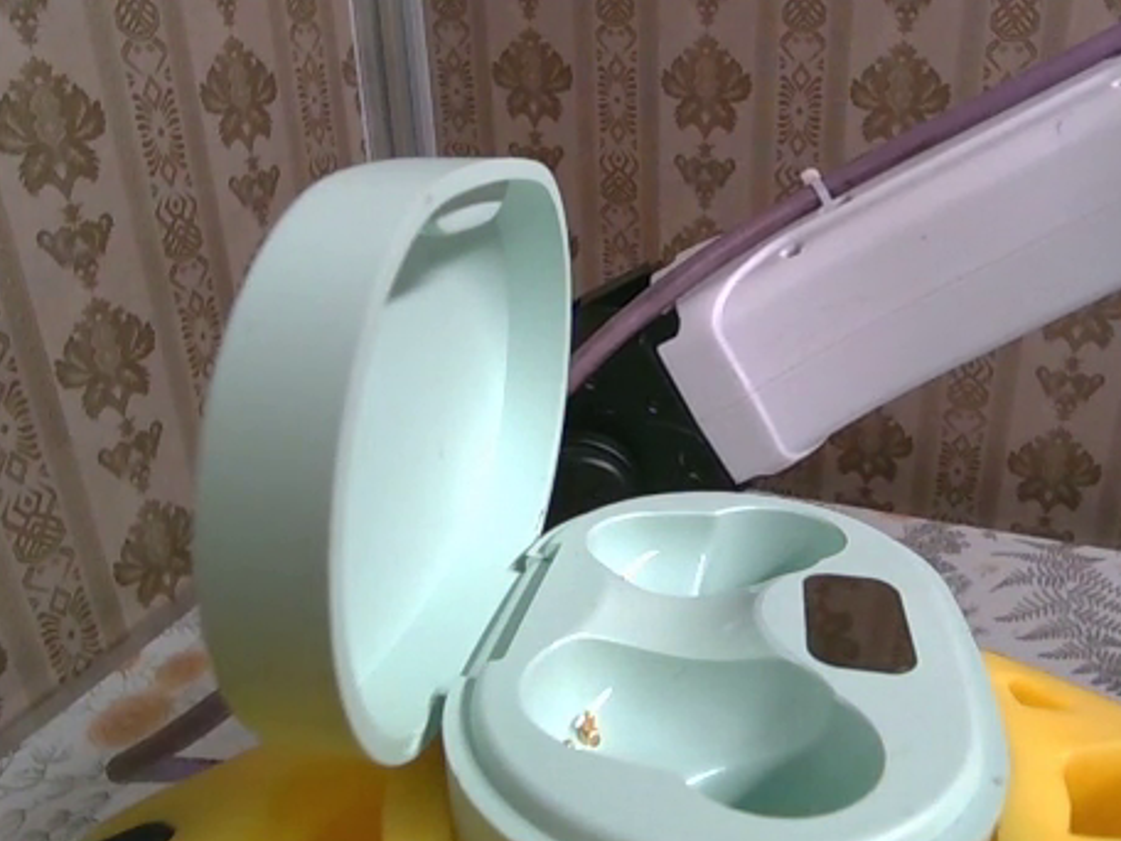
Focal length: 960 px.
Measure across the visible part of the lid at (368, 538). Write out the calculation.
Real span ≈ 3.7 cm
Edges: (342, 748), (415, 160)
Span in pixels = √((415 - 342)² + (748 - 160)²) = 593 px
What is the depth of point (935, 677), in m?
0.068
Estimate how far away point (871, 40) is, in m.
0.654
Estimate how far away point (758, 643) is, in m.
0.072
